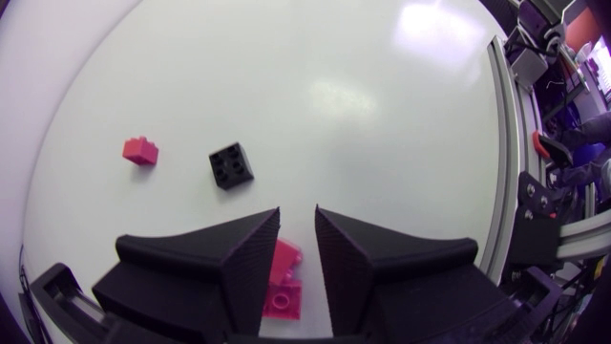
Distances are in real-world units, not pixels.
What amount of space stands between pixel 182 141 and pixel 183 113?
3.8cm

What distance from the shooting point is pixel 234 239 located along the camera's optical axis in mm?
62

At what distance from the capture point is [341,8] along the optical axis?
10.91 inches

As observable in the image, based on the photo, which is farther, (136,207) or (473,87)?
(473,87)

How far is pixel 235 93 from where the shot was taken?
0.758 ft

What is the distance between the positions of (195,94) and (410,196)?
0.855 ft

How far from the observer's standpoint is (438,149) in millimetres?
193

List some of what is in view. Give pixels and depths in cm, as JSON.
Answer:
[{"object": "pink brick", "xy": [289, 260], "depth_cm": 14.4}]

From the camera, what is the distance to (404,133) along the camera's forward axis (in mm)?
202

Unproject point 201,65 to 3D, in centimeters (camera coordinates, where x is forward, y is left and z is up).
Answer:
(25.2, 12.4, 12.0)

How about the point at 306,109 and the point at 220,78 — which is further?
the point at 220,78

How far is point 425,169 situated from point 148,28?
533mm

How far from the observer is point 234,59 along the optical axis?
9.83 inches

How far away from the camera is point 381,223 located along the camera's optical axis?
175 mm

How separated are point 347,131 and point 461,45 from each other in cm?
28.0

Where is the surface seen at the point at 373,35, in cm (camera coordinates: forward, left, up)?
(25.1, -10.7, 16.3)

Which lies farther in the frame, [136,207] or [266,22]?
[266,22]

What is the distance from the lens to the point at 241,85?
23.4 centimetres
